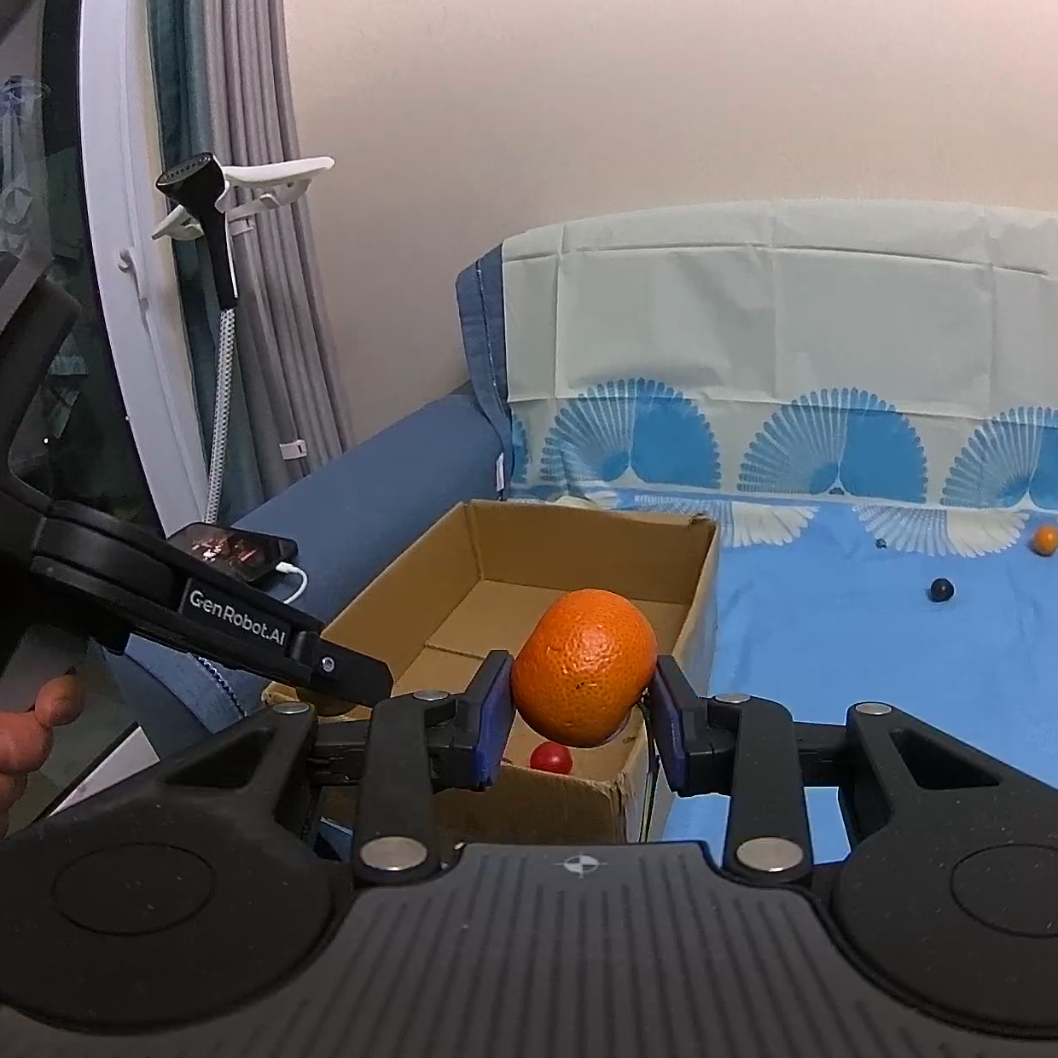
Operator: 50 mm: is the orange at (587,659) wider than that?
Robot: nope
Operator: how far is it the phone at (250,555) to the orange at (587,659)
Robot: Best guess: 50.8 cm.
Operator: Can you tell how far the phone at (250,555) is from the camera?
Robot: Roughly 52.9 cm from the viewpoint.
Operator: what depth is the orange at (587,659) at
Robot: The depth is 12.2 cm.
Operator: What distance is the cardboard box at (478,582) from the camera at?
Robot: Somewhere near 71.7 cm.
